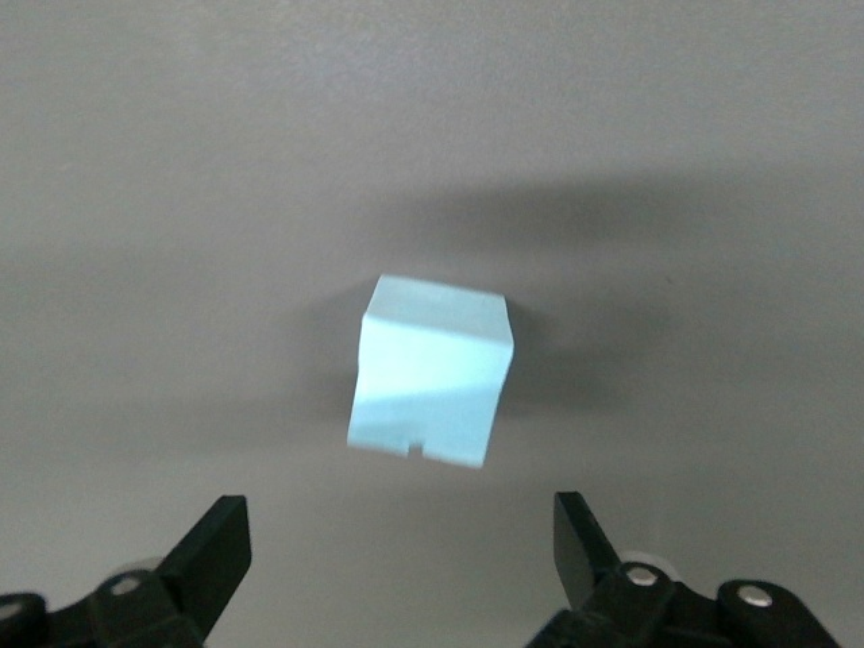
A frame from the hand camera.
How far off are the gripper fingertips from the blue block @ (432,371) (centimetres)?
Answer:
6.3 cm
